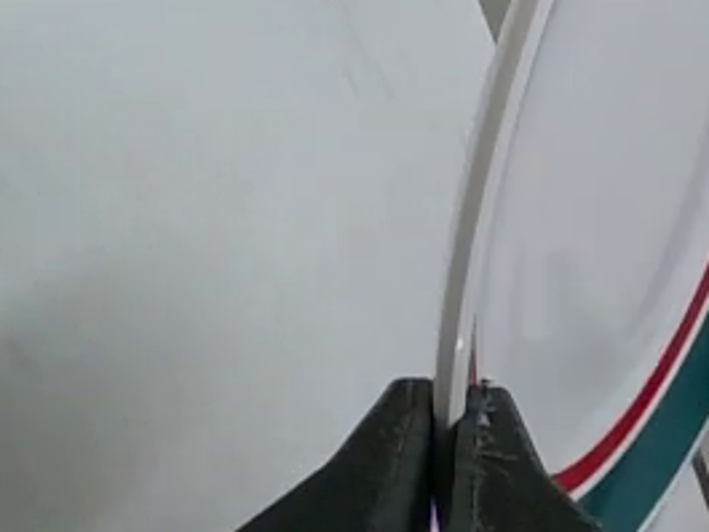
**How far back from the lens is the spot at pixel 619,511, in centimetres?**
about 22.0cm

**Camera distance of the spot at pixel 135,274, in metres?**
about 0.424m

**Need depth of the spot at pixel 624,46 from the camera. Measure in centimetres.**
about 18.2cm

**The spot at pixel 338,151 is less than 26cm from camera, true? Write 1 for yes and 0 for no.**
0

